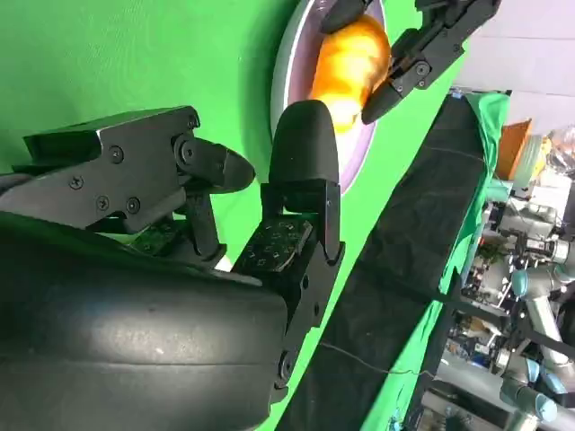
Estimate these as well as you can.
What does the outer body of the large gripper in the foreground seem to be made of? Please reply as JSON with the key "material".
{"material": "black plastic or metal"}

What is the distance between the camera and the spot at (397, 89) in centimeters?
24.9

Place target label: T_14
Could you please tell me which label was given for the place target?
T_14

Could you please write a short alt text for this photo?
Black robotic grippers work over a green surface, with one holding an orange object at a light-coloured dish.

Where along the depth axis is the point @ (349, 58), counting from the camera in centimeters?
24.1

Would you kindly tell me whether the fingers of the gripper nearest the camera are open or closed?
Open, with a gap between them

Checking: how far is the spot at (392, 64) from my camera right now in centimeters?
25.4

